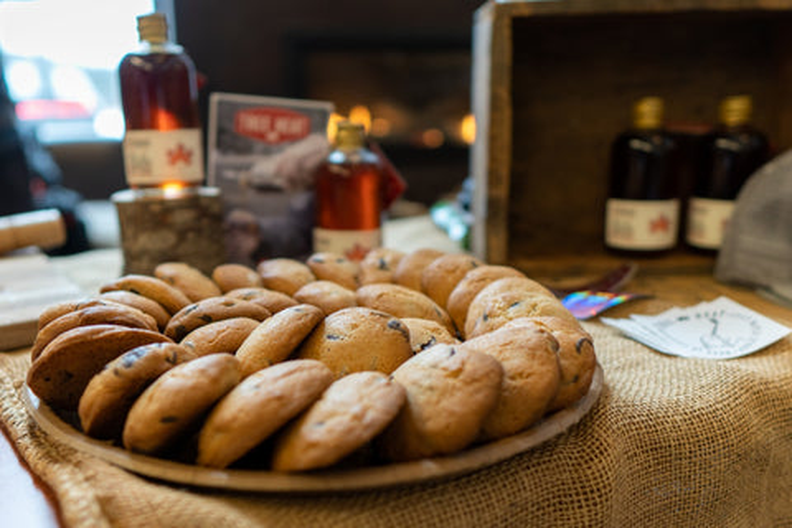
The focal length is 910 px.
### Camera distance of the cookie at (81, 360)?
~0.513 m

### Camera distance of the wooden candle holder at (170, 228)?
~0.797 m

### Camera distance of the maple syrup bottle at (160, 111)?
~0.777 m

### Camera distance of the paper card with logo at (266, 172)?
~0.880 m

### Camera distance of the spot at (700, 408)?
~0.568 m

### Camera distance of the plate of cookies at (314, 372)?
~0.481 m

